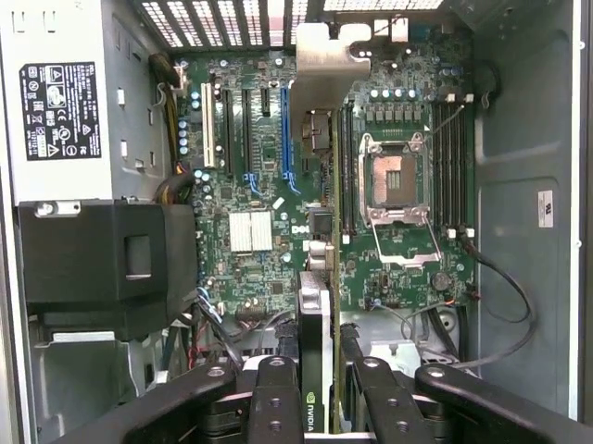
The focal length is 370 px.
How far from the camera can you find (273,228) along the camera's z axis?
397 mm

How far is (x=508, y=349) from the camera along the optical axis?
32.6 centimetres

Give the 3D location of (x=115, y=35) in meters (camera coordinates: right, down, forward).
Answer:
(-0.131, -0.139, 0.263)

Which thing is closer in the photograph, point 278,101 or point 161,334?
point 161,334

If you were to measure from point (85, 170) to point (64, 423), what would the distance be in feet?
0.644

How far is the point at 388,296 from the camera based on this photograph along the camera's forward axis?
1.333 ft

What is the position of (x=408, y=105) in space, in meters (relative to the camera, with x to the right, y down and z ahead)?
(0.122, -0.131, 0.394)

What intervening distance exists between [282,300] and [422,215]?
0.178 meters

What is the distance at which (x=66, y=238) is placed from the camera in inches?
9.69

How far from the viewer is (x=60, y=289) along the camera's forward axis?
0.248 metres

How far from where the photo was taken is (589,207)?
0.254m

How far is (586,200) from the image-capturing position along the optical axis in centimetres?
25.4

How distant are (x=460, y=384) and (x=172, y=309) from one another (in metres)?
0.252

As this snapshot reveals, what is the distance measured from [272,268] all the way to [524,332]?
24.7 cm

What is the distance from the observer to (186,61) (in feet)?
1.260

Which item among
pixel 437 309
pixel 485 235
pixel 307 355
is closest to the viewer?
pixel 307 355

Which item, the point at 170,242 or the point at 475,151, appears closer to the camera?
the point at 170,242

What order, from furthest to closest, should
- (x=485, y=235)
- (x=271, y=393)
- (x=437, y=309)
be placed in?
(x=437, y=309), (x=485, y=235), (x=271, y=393)

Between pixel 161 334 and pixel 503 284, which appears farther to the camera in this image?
pixel 503 284

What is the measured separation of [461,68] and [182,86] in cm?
29.8

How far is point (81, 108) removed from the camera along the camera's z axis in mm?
243

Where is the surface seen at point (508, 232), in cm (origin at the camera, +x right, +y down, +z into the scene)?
(20.5, 0.6, 34.9)

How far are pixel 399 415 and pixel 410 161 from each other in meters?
0.351
